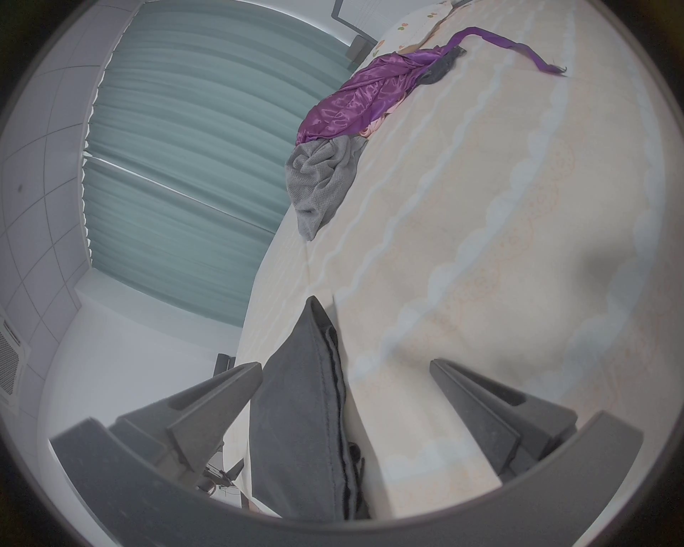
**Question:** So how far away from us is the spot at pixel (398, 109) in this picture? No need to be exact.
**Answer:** 10 inches

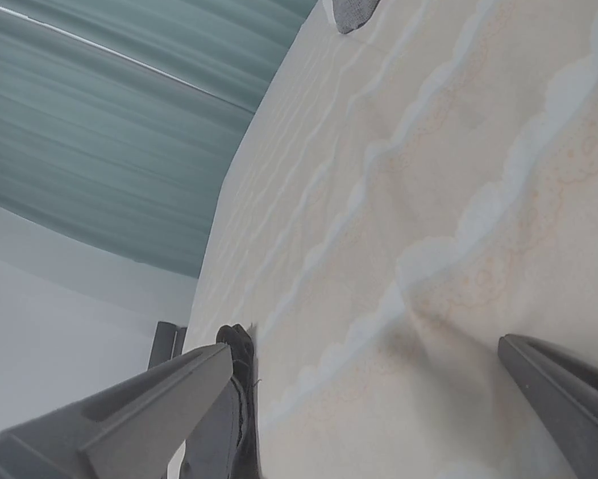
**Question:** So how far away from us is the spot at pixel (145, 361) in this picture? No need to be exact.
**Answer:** 88 inches

